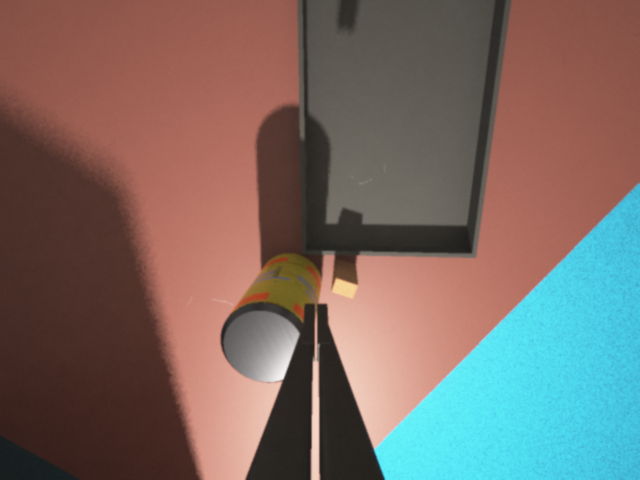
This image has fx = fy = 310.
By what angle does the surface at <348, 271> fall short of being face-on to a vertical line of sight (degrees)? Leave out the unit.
90
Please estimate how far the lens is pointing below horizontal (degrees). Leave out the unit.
74
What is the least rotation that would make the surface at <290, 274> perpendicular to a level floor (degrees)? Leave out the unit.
0
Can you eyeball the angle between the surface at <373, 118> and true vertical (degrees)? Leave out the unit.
90
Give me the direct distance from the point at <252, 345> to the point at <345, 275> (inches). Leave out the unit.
4.2
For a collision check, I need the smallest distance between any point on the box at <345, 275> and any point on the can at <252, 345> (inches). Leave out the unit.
0.6
